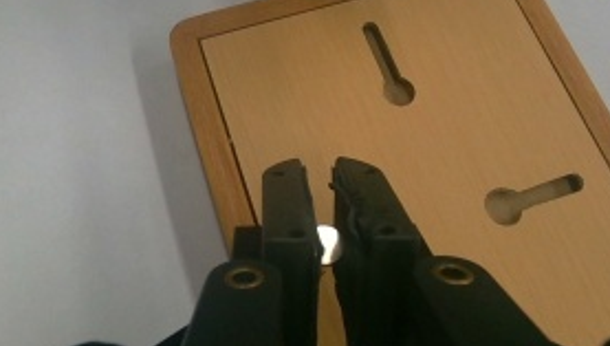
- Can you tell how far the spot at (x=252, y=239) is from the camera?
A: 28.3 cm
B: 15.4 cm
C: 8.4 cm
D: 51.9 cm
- C
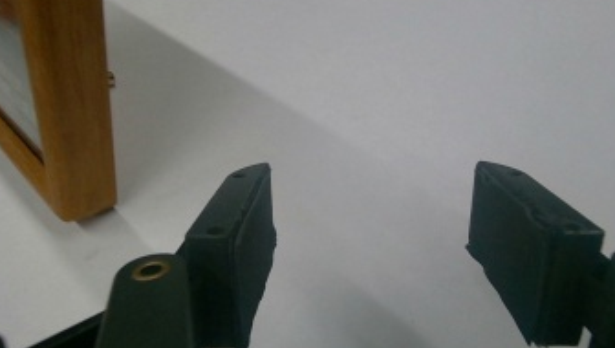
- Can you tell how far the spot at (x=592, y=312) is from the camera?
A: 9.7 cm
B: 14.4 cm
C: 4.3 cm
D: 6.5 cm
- D
